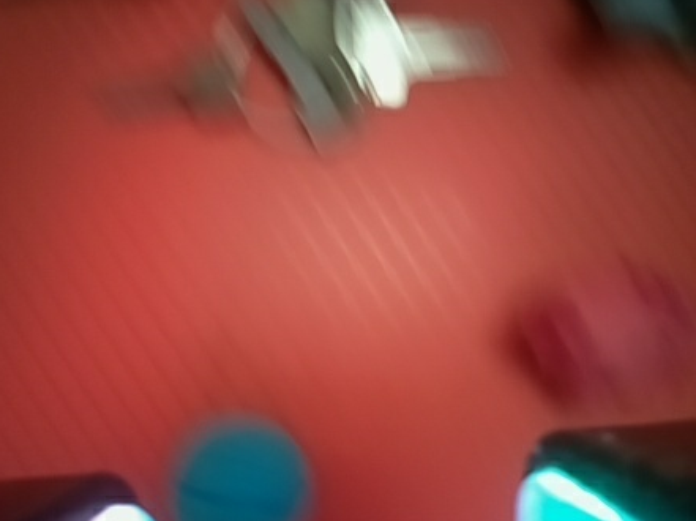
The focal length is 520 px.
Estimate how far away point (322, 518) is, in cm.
17.5
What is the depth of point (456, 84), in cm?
18.3
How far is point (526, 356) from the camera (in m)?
0.18
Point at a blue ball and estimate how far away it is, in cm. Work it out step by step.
Position in the image: (239, 488)
Edges: (174, 491), (310, 491)
Apparent size = 310 − 174 = 136 px
True size ≈ 4.5 cm
Depth = focal length × true size / apparent size = 520 × 4.5 / 136 = 17.2 cm
